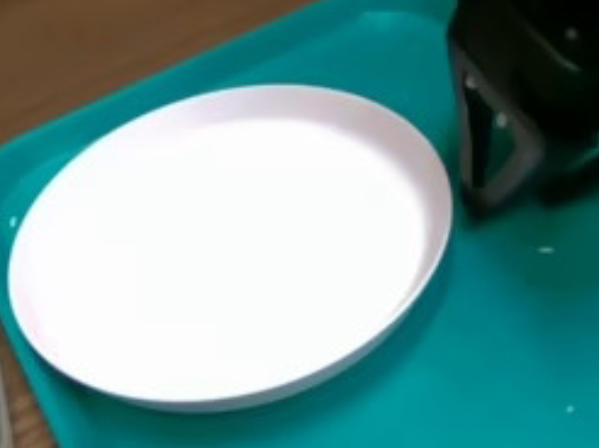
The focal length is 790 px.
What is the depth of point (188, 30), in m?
0.523
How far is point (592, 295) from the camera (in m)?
0.298
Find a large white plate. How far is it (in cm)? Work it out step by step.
Pixel: (234, 234)
Edge pixels: (19, 320), (446, 177)
Apparent size = √((446 - 19)² + (320 - 177)²) = 450 px
True size ≈ 18.3 cm
Depth = focal length × true size / apparent size = 790 × 18.3 / 450 = 32.1 cm
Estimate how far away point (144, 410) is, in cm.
28.5
